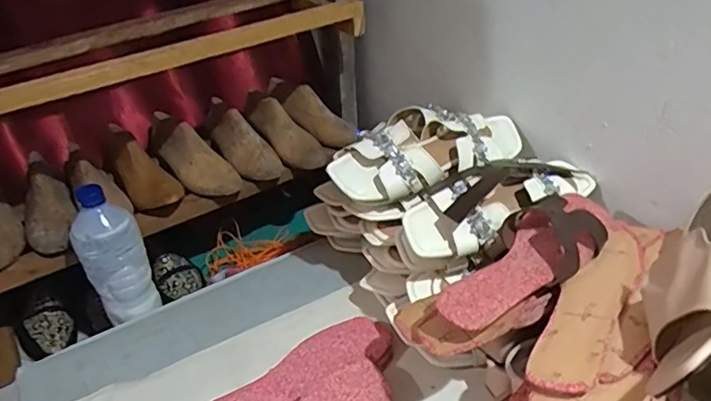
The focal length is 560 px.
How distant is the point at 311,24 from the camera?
877mm

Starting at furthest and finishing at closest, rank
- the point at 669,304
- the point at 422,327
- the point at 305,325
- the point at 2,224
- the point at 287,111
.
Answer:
the point at 287,111, the point at 2,224, the point at 305,325, the point at 422,327, the point at 669,304

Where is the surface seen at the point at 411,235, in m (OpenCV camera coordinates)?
(0.063, 0.039, 0.627)

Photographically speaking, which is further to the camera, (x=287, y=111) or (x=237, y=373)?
(x=287, y=111)

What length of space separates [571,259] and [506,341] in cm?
11.2

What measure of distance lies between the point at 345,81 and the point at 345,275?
0.409 metres

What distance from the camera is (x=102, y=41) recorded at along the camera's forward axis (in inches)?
35.41

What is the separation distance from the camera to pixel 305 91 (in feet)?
3.433

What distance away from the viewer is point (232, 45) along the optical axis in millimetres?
790

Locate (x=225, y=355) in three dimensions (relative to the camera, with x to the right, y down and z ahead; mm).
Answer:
(-168, 201, 715)

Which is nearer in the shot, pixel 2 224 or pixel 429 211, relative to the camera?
pixel 429 211

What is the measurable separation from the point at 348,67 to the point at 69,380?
69.1cm

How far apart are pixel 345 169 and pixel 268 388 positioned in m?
0.283

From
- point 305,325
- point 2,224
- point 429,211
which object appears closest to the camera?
point 429,211

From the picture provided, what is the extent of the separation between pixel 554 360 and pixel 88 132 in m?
0.977

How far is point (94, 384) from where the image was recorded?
685 mm

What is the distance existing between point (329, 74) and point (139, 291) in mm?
519

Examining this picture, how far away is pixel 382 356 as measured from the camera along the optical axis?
27.28 inches

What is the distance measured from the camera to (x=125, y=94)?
1.041m

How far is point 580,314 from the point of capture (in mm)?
508

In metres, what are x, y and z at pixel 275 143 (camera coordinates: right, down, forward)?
(-0.140, -0.100, 0.993)

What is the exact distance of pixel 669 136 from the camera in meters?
0.627

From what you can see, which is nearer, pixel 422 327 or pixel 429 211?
pixel 422 327
